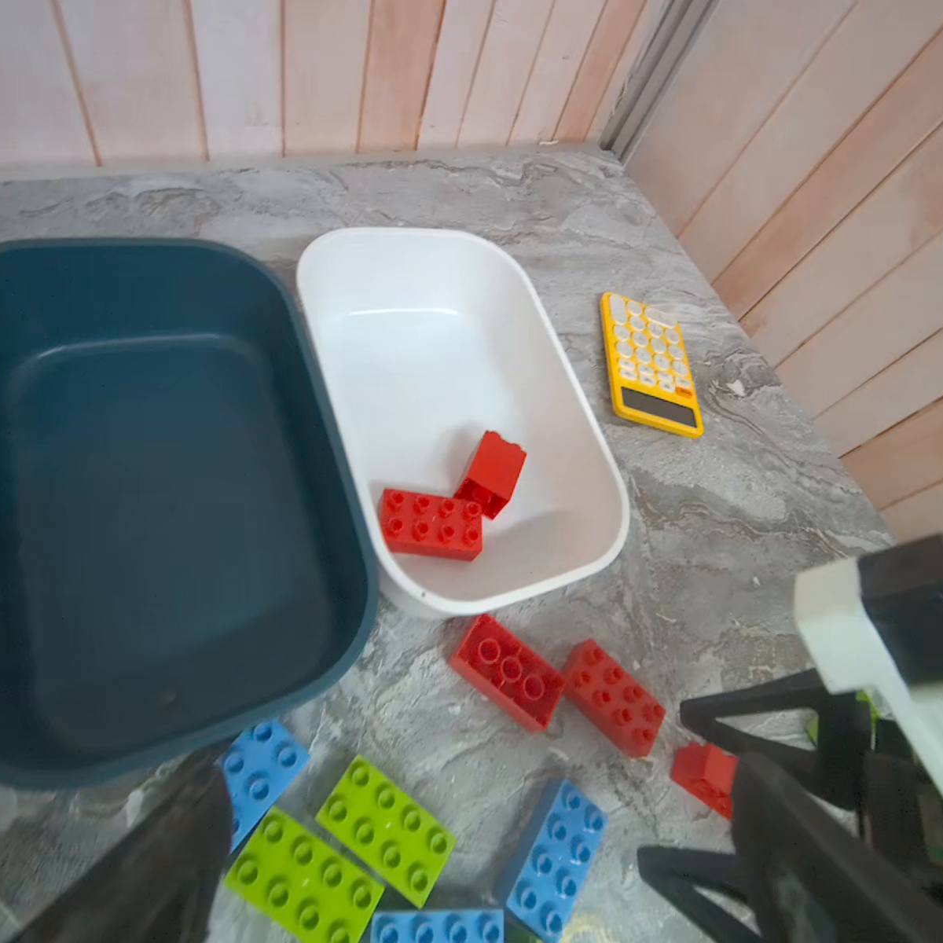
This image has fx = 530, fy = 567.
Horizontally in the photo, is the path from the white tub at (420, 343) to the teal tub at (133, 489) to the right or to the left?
Left.
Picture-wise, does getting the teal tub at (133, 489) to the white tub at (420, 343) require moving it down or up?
Up.
